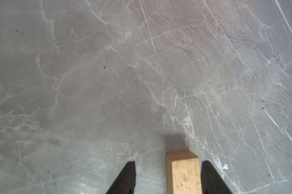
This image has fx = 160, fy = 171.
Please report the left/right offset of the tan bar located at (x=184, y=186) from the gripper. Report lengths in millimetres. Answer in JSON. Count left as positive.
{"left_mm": -16}
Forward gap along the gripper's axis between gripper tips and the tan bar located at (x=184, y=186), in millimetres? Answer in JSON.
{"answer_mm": 31}
